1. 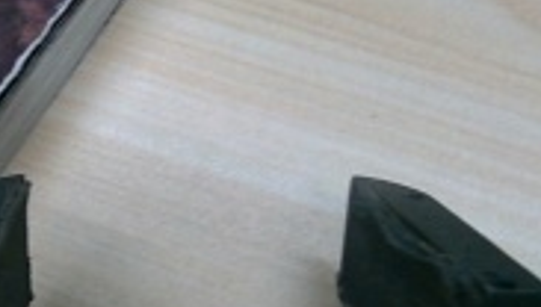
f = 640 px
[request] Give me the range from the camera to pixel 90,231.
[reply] 0.117 meters.
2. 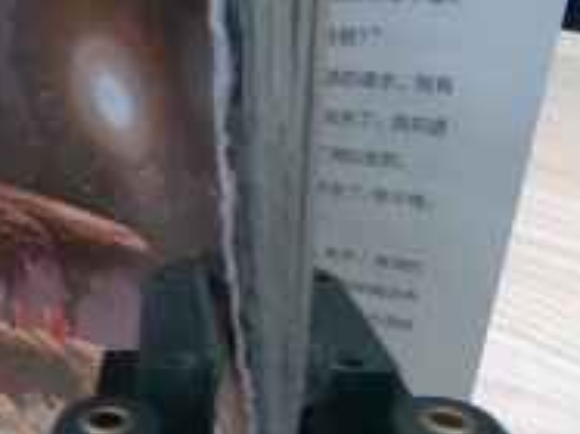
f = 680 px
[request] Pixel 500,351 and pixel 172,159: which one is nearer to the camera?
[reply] Pixel 172,159.
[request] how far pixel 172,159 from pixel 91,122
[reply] 0.015 meters.
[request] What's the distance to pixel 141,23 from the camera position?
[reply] 0.091 meters.
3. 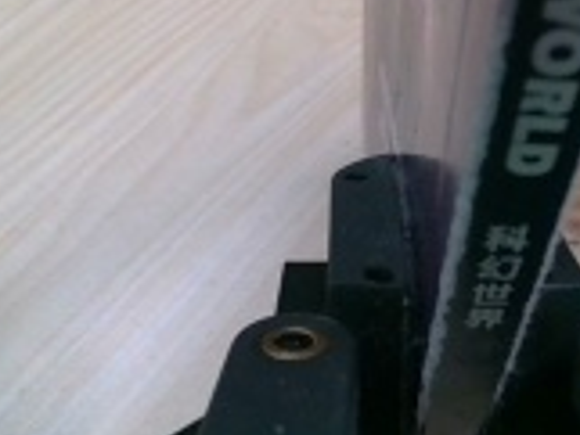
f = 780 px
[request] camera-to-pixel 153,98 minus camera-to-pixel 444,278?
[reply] 0.269 meters.
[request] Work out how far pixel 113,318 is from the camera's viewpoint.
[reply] 0.267 meters.
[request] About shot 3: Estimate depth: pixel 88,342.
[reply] 0.261 meters.
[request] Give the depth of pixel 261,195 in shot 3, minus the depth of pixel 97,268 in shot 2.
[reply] 0.160 meters.
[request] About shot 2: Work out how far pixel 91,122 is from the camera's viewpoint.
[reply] 0.107 meters.
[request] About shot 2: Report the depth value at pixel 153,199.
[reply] 0.115 meters.
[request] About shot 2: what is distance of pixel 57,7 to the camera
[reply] 0.093 meters.
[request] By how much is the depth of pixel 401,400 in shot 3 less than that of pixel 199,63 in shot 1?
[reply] 0.057 meters.
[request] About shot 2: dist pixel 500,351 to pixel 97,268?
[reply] 0.190 meters.
